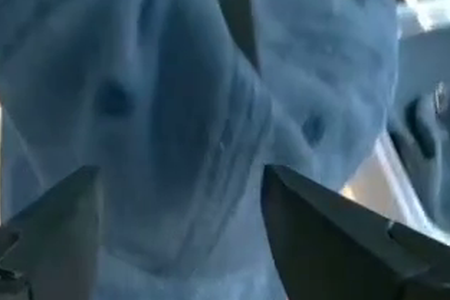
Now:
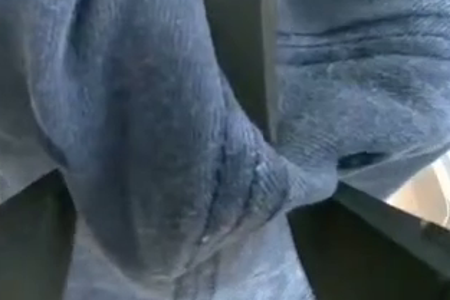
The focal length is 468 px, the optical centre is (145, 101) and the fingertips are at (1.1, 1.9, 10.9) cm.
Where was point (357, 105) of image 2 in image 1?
[306, 84]
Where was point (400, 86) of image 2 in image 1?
[330, 77]
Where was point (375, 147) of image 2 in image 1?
[318, 112]
